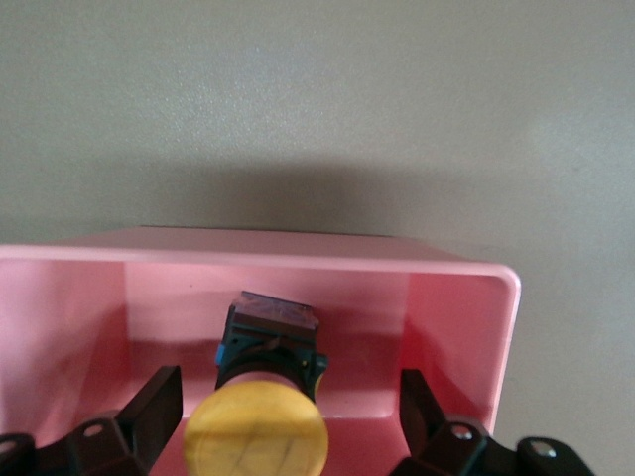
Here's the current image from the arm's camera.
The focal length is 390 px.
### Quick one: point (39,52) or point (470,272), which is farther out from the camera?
Point (39,52)

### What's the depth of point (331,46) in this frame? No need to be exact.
157 mm

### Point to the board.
Can't see any board

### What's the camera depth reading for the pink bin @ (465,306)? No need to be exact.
133 mm

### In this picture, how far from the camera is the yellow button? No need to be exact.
97 mm

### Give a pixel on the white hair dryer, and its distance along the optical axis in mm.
Not in frame

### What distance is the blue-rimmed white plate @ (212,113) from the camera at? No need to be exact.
No blue-rimmed white plate in this image

